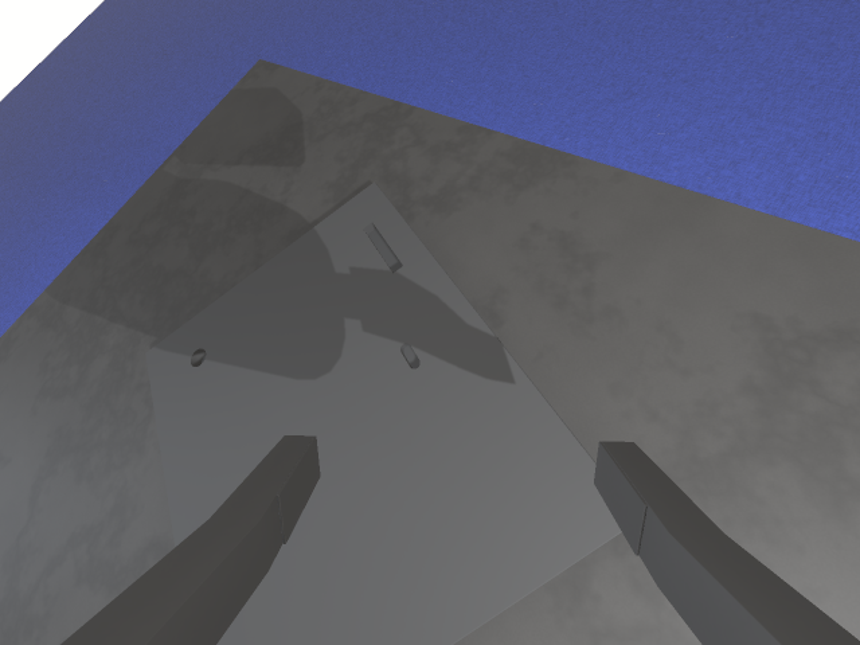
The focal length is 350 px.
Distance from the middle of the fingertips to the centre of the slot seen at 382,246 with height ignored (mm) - 126 mm
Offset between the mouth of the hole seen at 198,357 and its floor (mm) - 7 mm
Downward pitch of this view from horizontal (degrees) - 62°
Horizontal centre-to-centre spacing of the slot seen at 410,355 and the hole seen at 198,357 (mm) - 139 mm
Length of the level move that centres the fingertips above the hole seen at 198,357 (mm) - 182 mm
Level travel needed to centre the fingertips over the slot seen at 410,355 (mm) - 58 mm
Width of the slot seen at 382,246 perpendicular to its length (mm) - 7 mm
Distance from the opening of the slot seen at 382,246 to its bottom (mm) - 6 mm
